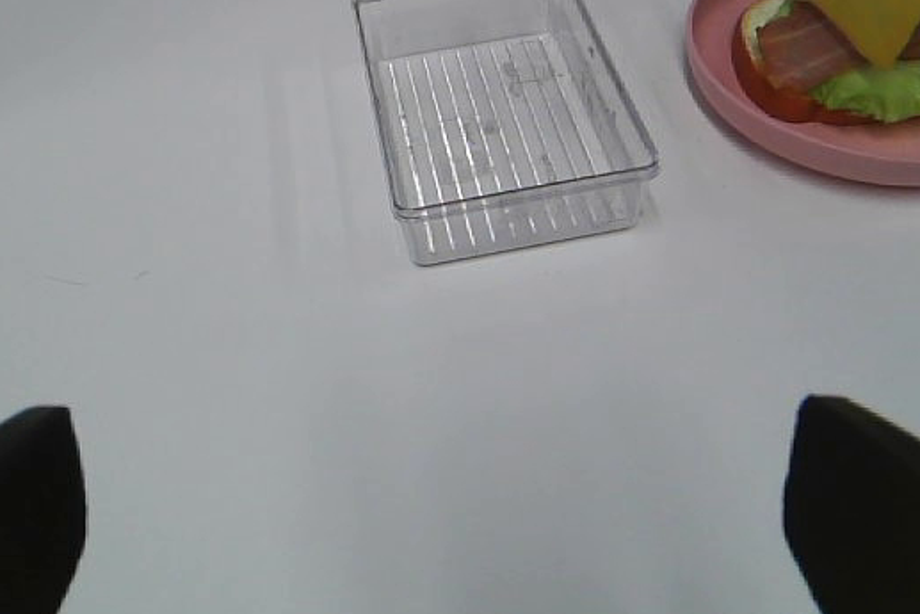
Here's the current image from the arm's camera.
axial distance tip to the pink plate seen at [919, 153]: 14 inches
hand lateral shift for the pink plate: right 10 inches
